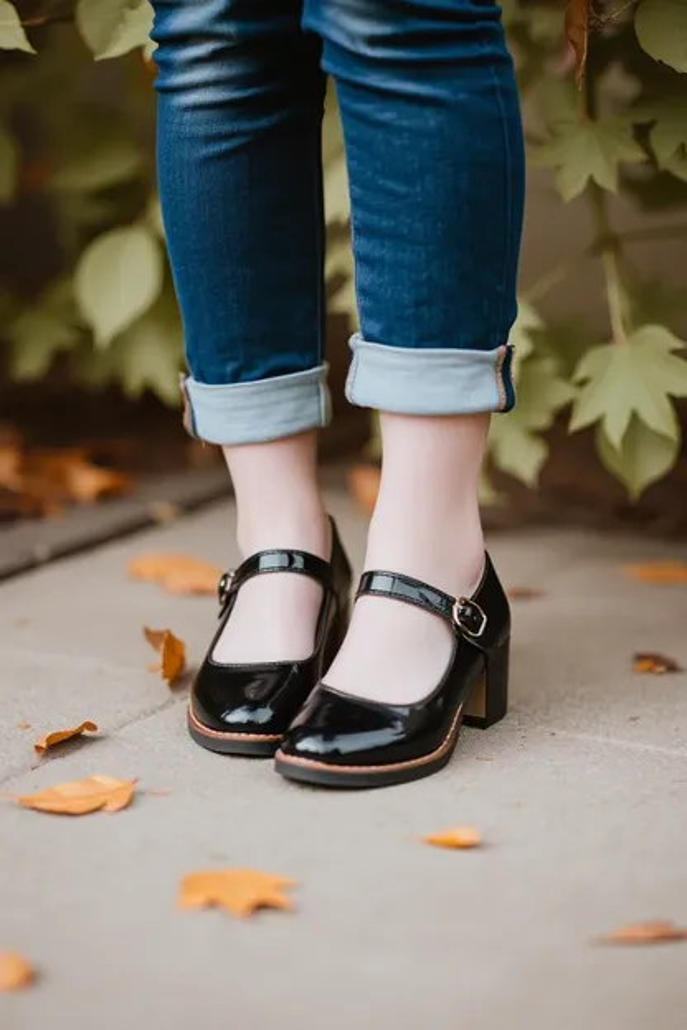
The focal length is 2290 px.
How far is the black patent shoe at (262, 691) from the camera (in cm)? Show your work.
Opposite edges: (329, 516), (265, 757)
Real size across the line of sight ~ 19.5 cm
Size in pixels = sqrt((329 - 265)**2 + (757 - 516)**2) = 249 px
Distance from the camera = focal length * real size / size in pixels = 2290 * 19.5 / 249 = 179.3 cm
